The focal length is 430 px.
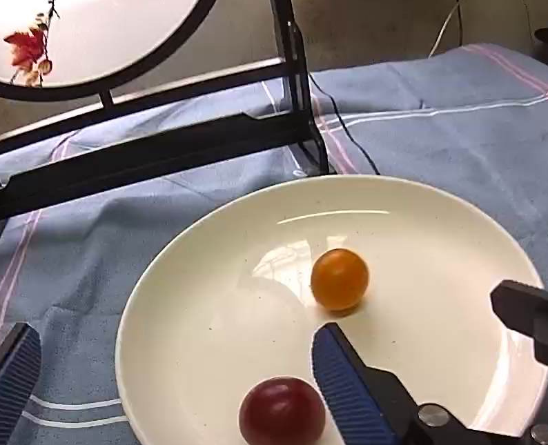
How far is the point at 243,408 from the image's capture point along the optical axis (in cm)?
17.9

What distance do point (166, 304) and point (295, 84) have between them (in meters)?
0.224

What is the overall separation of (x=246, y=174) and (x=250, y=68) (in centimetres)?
10.9

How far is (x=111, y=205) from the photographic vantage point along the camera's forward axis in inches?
15.16

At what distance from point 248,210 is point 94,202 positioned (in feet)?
0.586

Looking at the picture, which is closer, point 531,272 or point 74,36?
point 531,272

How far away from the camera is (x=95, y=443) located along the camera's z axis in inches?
7.89

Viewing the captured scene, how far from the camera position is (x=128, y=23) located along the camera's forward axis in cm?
30.9

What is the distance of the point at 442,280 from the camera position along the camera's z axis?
0.268m

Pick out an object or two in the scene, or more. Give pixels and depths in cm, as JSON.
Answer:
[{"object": "dark red fruit", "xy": [281, 417], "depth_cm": 17.5}, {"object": "orange fruit", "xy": [339, 279], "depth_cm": 24.6}, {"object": "counter", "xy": [457, 125], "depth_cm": 44.7}]

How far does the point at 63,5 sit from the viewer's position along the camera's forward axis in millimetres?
280

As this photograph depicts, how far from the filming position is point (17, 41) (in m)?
0.280

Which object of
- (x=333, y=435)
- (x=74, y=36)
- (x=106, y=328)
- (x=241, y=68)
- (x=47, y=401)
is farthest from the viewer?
(x=241, y=68)

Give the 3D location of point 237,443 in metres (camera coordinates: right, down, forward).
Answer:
(-0.014, 0.113, 0.197)

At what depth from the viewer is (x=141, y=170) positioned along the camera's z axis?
0.380 m

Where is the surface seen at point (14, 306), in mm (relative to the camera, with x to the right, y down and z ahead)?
(-206, 70, 290)

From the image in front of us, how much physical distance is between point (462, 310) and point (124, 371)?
0.670 feet

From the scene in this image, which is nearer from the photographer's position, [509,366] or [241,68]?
[509,366]
